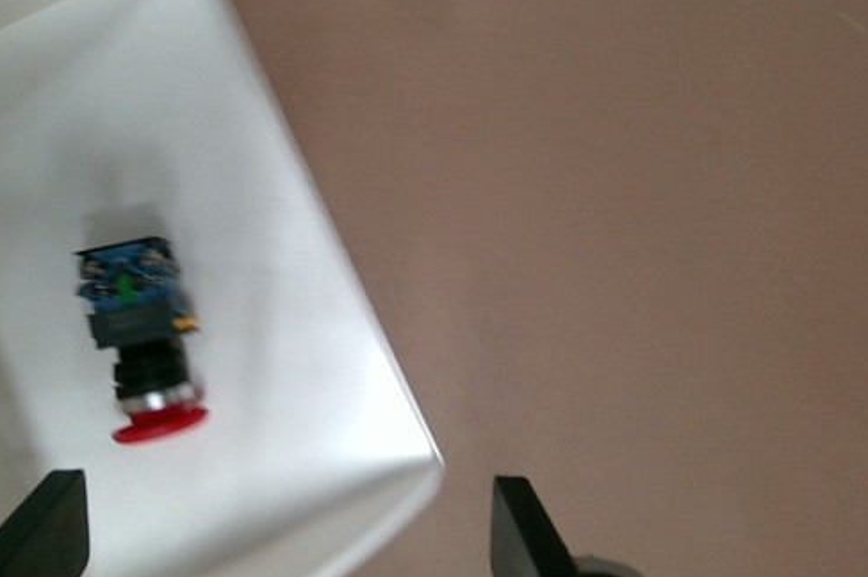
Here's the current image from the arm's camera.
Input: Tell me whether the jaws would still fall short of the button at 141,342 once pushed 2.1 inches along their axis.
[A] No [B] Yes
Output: [B]
